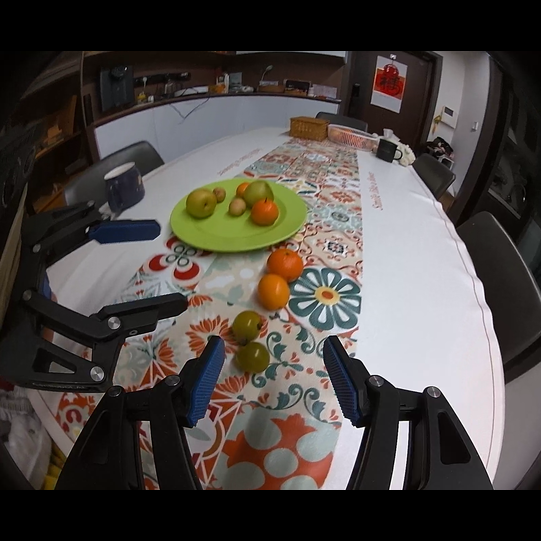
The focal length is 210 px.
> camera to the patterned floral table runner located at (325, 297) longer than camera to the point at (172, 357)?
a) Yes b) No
a)
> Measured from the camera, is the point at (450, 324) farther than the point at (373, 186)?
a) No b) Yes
a)
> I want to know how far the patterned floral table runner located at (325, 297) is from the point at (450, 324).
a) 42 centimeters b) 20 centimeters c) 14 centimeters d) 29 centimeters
b)
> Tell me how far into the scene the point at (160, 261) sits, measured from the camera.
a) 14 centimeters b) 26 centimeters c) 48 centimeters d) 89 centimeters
b)
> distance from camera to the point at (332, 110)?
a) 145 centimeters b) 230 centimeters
a)
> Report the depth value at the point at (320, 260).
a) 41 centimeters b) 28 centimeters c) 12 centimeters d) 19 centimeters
b)
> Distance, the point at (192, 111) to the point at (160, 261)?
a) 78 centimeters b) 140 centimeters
b)
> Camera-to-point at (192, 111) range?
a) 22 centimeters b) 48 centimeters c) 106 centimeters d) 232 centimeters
c)
